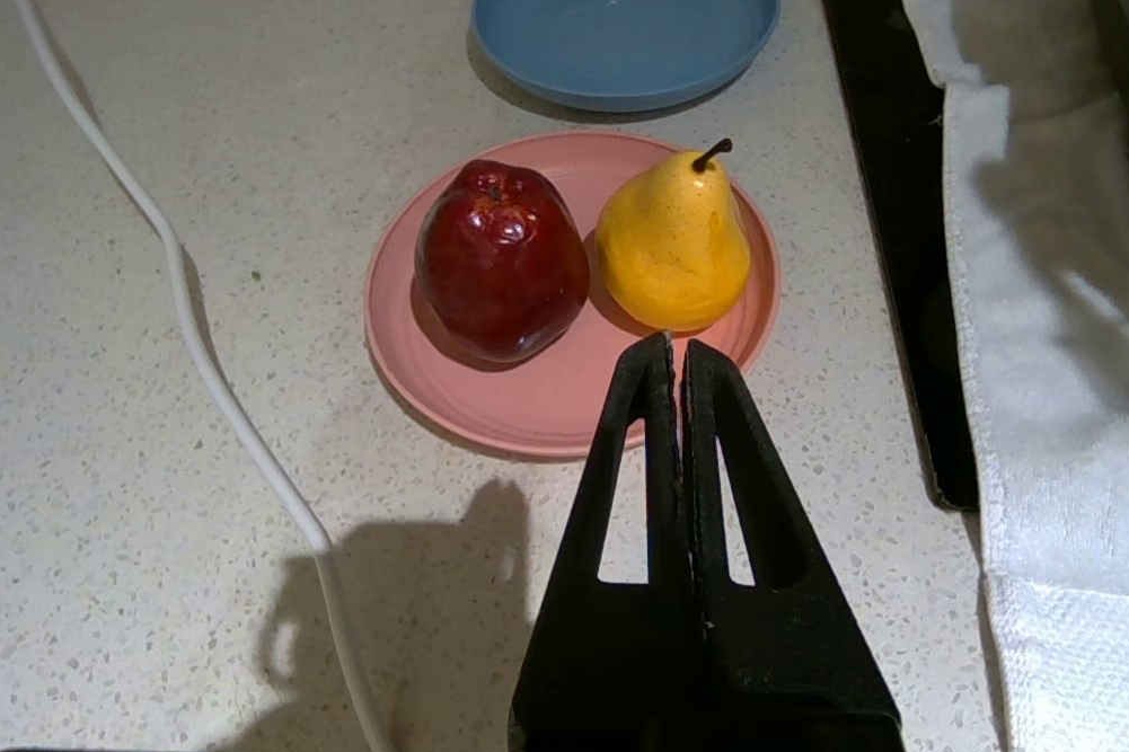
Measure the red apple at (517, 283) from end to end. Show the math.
Physical size ≈ 7.6 cm
Endpoints: (451, 184), (554, 339)
Size in pixels = √((554 − 451)² + (339 − 184)²) = 186 px
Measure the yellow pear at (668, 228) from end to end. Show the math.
Physical size ≈ 7.2 cm
Endpoints: (658, 164), (686, 329)
Size in pixels = √((686 − 658)² + (329 − 164)²) = 167 px
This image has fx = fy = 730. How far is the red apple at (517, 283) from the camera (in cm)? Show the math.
Depth = focal length × physical size ÷ size in pixels = 730 × 7.6 ÷ 186 = 29.8 cm
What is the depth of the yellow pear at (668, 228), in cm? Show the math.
Depth = focal length × physical size ÷ size in pixels = 730 × 7.2 ÷ 167 = 31.5 cm
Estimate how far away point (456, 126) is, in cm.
44.0
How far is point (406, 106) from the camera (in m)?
0.452
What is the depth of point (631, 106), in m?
0.423
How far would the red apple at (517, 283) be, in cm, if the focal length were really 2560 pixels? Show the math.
Depth = focal length × physical size ÷ size in pixels = 2560 × 7.6 ÷ 186 = 104.6 cm
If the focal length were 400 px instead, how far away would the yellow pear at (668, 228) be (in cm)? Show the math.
Depth = focal length × physical size ÷ size in pixels = 400 × 7.2 ÷ 167 = 17.2 cm
